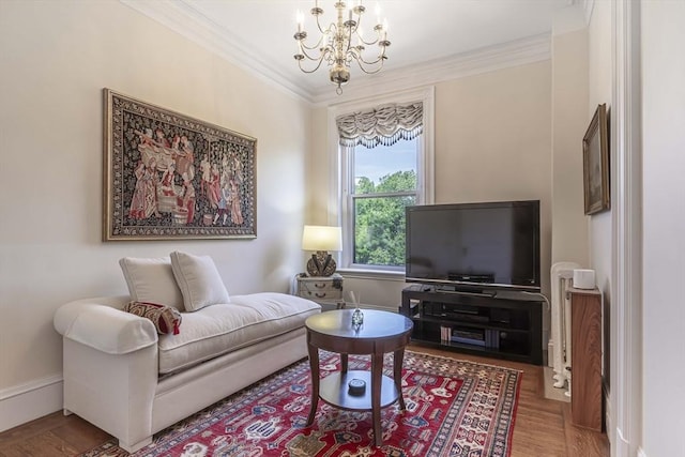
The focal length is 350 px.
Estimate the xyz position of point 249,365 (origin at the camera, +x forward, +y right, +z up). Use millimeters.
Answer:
(2371, -620, -918)

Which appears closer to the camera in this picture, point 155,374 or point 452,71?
point 155,374

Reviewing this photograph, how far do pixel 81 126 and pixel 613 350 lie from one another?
3227 mm

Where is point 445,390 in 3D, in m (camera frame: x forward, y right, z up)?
(2.39, 0.70, -1.09)

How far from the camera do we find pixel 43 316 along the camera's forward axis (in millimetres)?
2078

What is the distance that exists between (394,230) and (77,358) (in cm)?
308

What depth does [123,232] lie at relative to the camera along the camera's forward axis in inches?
96.3

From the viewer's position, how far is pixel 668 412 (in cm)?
120

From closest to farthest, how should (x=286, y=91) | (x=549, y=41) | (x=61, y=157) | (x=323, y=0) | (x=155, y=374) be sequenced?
(x=155, y=374)
(x=61, y=157)
(x=323, y=0)
(x=549, y=41)
(x=286, y=91)

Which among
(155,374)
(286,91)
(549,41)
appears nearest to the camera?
(155,374)

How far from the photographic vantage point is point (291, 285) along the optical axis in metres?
4.16

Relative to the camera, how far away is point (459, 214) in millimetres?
3309

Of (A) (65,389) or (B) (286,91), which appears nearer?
(A) (65,389)

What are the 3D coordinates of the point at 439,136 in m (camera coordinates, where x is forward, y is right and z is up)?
(3.80, 1.04, 0.99)

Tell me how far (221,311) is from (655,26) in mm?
2575

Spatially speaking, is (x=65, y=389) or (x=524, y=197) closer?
(x=65, y=389)

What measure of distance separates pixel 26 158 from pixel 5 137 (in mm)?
134

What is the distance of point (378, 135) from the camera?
4.12 m

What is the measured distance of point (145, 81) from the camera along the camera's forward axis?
262 cm

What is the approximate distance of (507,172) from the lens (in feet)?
11.4

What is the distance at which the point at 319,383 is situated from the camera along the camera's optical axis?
2059 millimetres

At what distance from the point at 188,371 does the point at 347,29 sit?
9.03 feet

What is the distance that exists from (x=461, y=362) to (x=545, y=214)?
5.16ft
